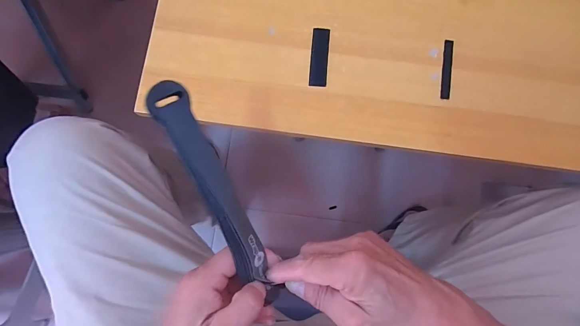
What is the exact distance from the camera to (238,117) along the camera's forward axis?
12.49 inches

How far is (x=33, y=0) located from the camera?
24.51 inches

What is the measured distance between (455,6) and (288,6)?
195mm

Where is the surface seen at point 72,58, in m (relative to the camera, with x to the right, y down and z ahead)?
(-0.686, -0.329, 0.963)

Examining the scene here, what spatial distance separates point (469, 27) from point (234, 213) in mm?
335

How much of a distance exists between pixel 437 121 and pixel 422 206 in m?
0.51

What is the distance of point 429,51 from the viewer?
34.5cm

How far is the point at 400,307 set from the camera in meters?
0.22

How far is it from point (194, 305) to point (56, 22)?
3.391 feet

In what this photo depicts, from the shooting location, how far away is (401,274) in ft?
0.79

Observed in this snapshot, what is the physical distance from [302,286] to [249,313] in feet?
0.17

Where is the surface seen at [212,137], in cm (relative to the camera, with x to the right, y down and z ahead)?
(-20.1, -6.7, 79.1)

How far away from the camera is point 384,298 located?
0.22 metres

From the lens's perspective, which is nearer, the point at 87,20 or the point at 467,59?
the point at 467,59

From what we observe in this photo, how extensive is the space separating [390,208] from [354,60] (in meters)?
0.55

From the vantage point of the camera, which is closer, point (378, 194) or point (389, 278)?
point (389, 278)

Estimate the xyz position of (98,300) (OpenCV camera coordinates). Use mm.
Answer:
(-188, 135, 299)

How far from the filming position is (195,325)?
0.22m

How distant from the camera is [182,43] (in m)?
0.33

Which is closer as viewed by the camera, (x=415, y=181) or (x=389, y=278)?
(x=389, y=278)

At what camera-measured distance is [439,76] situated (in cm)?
33.9

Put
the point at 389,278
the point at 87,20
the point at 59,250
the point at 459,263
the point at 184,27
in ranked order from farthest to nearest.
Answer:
the point at 87,20 > the point at 459,263 > the point at 184,27 > the point at 59,250 > the point at 389,278

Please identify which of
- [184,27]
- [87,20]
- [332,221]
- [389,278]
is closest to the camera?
[389,278]
